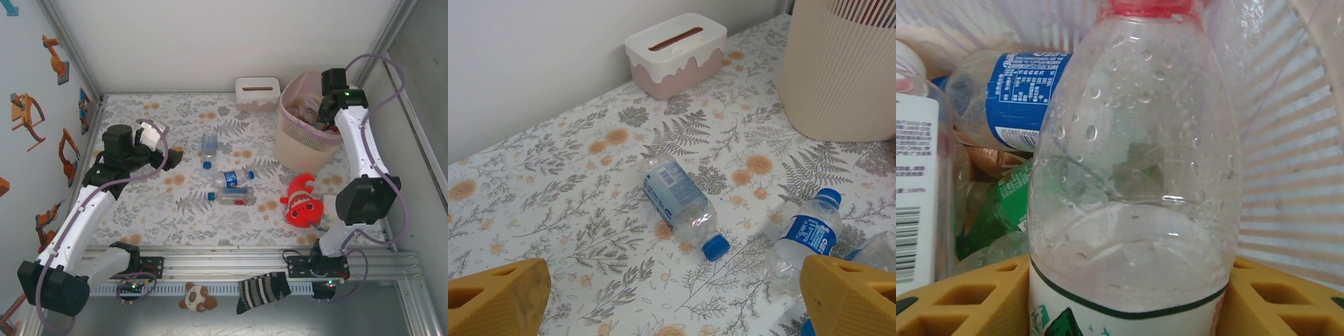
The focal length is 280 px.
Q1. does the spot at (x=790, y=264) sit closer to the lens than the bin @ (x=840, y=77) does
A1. yes

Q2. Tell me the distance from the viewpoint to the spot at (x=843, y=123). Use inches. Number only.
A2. 17.1

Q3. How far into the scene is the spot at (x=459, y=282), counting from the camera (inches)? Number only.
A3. 2.9

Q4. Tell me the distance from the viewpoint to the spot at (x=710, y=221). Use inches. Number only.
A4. 13.8

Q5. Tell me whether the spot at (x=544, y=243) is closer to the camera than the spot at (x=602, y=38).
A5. yes

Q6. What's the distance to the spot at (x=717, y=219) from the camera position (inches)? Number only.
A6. 14.4

